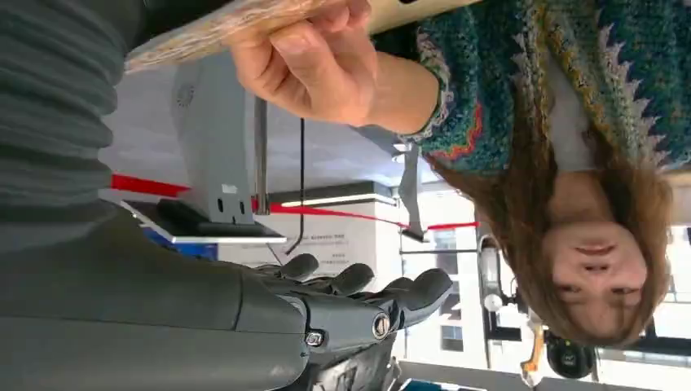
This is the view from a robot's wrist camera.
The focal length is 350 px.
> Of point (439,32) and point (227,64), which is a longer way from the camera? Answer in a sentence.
Between point (227,64) and point (439,32), the one that lies farther from the camera is point (227,64).
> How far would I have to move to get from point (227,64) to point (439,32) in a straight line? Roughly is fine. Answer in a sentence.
Measured point to point, point (227,64) and point (439,32) are 1028 mm apart.
